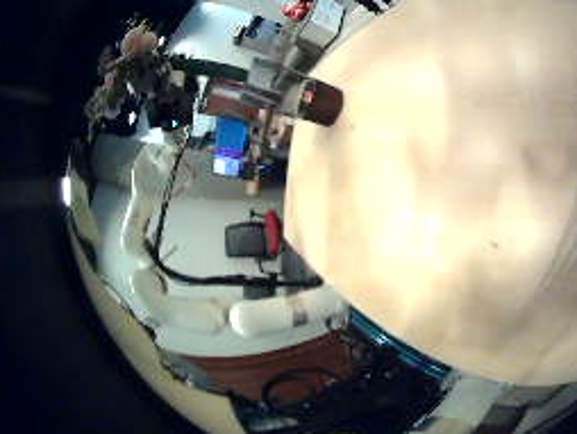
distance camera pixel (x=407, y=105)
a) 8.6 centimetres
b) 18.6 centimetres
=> b)
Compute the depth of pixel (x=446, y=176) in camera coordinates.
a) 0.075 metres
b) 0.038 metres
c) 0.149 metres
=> c)
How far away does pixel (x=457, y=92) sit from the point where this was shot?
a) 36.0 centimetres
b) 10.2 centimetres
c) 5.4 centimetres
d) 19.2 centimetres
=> b)
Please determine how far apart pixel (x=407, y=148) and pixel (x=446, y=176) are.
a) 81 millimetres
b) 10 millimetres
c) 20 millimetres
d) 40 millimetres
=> a)
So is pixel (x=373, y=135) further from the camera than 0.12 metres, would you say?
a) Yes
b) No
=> a)
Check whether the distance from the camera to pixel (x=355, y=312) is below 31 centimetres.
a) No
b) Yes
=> a)
